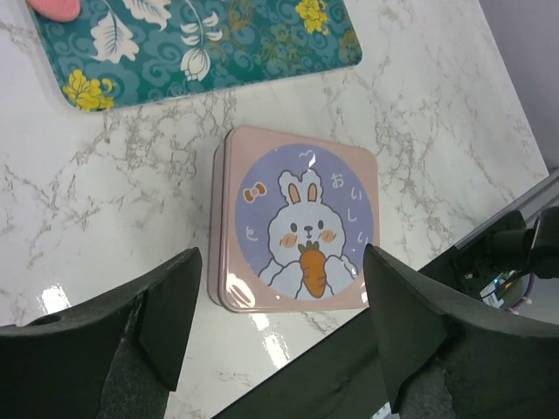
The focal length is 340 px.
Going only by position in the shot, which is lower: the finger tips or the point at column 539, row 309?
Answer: the point at column 539, row 309
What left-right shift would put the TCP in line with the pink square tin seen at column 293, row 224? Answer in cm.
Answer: right: 1.1
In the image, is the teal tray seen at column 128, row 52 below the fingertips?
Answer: no
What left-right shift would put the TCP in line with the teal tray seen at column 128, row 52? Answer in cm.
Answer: left: 16.1
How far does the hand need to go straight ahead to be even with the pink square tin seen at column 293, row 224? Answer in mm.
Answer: 128
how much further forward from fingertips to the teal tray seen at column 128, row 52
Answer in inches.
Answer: 10.8
